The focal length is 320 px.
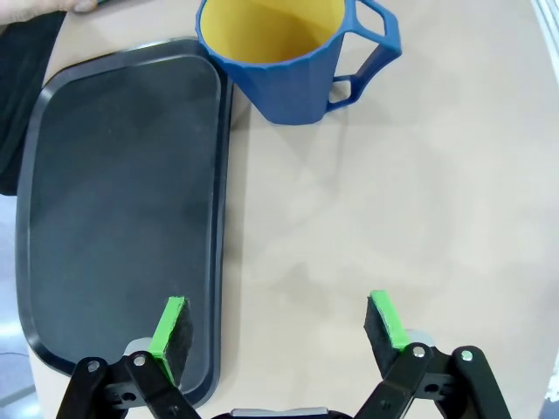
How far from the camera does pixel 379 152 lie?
233mm

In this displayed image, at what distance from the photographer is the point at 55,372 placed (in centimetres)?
27.0

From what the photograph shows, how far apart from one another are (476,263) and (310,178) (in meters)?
0.150

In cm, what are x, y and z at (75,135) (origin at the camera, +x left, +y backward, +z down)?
(21.1, -27.4, -8.2)

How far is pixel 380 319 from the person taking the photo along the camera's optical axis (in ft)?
0.401

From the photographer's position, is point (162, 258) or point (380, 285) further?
point (162, 258)

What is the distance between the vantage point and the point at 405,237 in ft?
0.744

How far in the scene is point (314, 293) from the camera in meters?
0.235

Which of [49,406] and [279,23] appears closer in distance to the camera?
[279,23]

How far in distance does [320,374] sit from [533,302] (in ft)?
0.643

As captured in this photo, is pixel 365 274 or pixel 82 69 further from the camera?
pixel 82 69

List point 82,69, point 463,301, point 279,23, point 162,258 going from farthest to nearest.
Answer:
point 82,69, point 162,258, point 463,301, point 279,23

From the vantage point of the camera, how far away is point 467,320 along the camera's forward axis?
21.4 cm

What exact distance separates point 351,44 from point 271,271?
20.1 centimetres

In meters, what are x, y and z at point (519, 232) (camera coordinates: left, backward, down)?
(-0.201, -0.211, 0.015)

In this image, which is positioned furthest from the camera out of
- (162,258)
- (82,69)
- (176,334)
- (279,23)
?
(82,69)

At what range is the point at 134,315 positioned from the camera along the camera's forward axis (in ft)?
0.831

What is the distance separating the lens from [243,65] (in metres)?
0.129

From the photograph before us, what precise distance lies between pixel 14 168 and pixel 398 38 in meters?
0.481

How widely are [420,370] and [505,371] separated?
209mm

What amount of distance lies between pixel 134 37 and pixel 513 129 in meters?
0.381

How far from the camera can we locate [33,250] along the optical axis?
277 mm

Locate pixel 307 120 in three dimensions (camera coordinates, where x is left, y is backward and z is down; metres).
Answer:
(-0.021, -0.233, -0.071)
